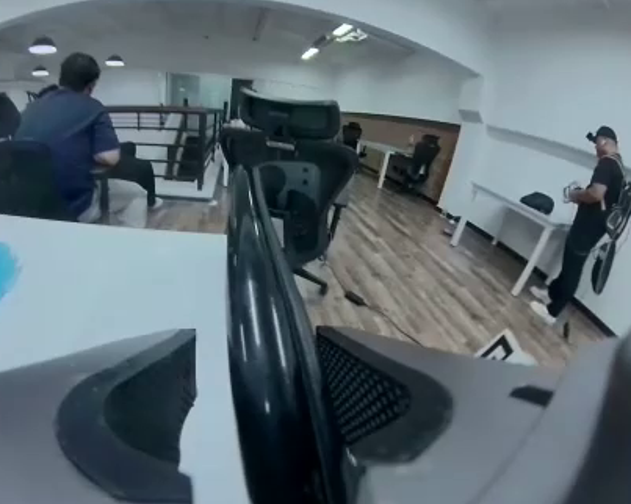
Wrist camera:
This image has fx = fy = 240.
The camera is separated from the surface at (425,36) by 2.17 m.
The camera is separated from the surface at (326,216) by 1.07 m.
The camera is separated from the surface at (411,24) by 2.04 m.
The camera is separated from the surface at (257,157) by 0.79 m.
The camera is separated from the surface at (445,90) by 3.45 m.
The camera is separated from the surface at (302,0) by 1.61 m.
